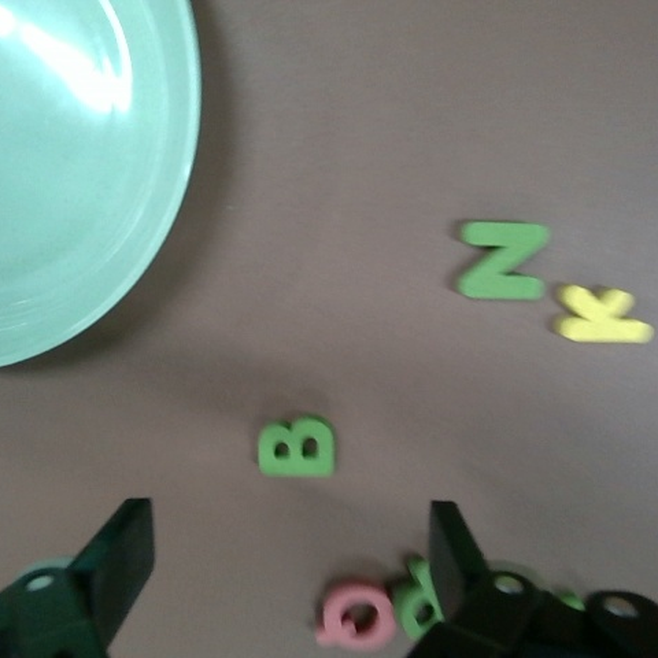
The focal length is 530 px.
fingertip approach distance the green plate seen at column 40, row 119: 5 centimetres
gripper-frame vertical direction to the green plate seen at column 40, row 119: up
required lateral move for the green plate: left
